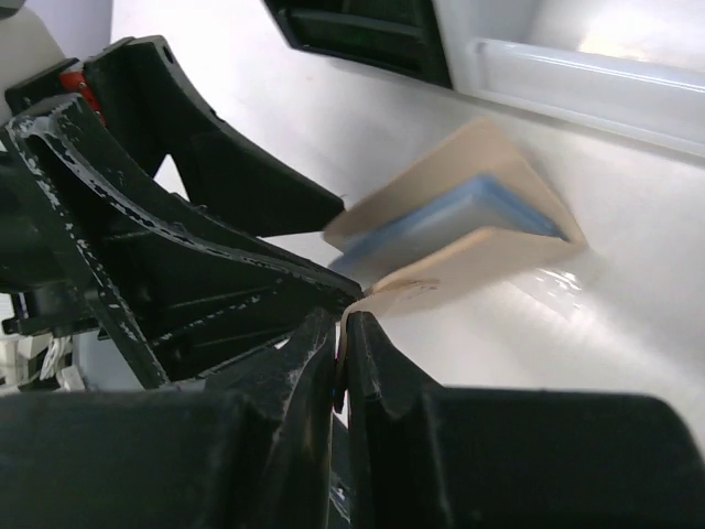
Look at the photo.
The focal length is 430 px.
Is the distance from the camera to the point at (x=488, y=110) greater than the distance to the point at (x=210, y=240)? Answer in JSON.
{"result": true}
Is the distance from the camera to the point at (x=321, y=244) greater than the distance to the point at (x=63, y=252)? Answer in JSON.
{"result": true}
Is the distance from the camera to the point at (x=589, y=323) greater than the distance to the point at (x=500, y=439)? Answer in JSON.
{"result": true}
